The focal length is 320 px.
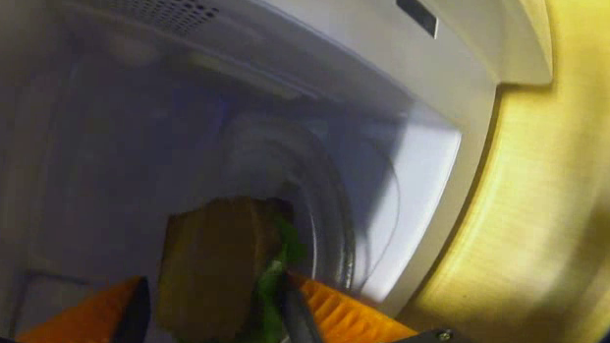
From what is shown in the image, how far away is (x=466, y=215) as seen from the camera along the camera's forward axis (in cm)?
17.9

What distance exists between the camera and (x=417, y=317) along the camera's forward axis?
176 millimetres

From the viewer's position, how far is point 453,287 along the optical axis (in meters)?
0.17

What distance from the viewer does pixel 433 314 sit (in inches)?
6.69

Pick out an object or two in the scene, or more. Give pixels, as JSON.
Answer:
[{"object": "light wooden tabletop", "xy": [567, 160]}, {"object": "round glass turntable", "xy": [336, 210]}, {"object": "burger", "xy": [212, 269]}]

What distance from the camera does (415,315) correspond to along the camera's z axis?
0.583 ft

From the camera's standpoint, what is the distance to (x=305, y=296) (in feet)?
0.42
